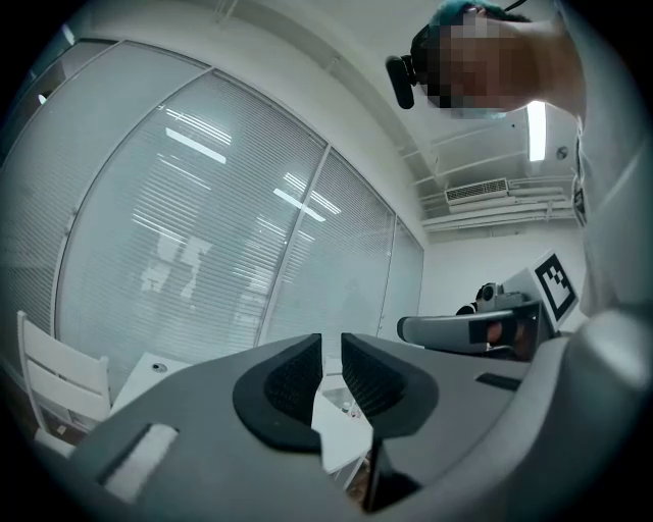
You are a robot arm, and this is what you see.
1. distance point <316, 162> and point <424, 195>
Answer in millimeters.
2466 mm
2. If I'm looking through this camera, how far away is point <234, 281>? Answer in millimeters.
688 mm
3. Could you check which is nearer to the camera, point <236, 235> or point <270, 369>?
point <270, 369>
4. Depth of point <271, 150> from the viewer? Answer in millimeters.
819 mm
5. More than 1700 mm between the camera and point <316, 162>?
no
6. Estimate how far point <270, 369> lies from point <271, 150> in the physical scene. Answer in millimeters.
1114 mm
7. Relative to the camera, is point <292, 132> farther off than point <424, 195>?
no
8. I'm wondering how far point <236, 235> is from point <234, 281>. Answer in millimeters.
235 mm
